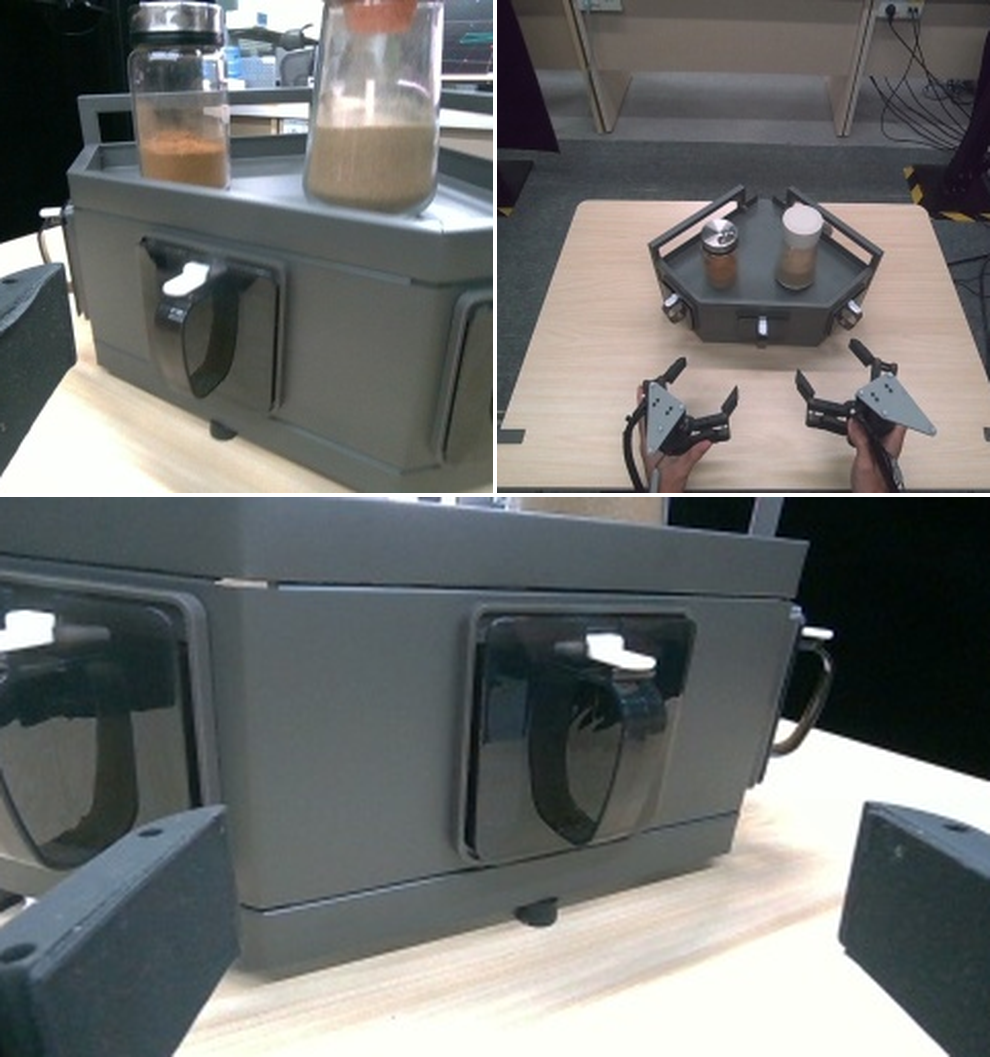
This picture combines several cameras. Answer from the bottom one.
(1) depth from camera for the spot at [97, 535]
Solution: About 6.0 in
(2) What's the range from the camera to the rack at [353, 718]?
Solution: About 6.8 in
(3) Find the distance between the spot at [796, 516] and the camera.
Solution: About 43.1 in
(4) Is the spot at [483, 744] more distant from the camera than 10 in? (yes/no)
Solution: No
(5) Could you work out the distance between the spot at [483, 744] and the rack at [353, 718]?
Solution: About 1.6 in
